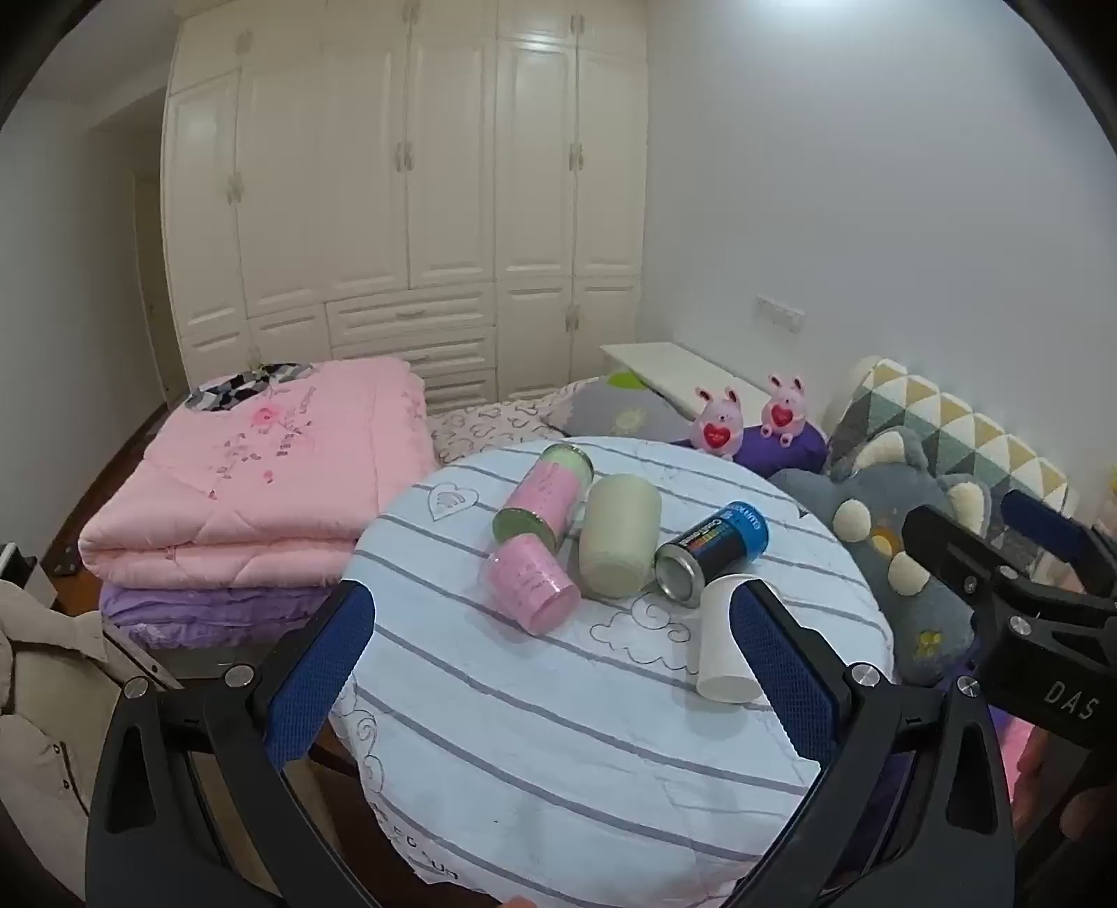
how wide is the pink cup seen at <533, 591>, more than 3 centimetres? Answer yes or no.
Yes
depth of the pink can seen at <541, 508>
About 40 centimetres
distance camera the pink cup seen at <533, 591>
About 33 centimetres
